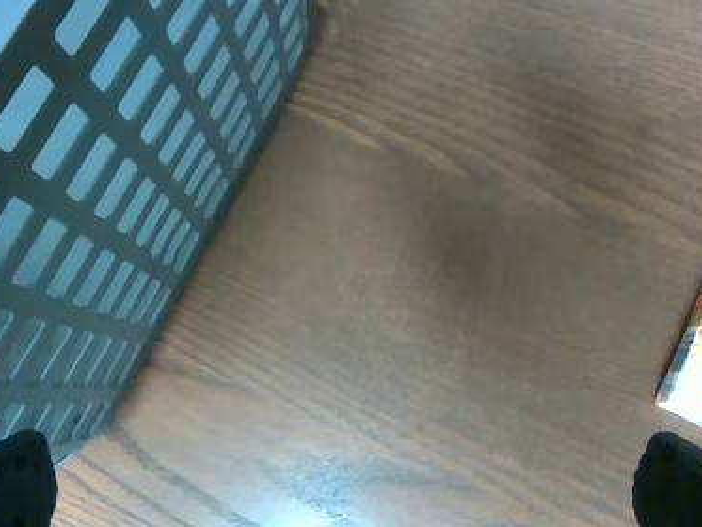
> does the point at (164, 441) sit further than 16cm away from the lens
yep
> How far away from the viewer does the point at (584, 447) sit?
around 36.0cm
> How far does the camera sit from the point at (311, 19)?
around 44.9cm
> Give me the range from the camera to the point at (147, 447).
around 38.3cm
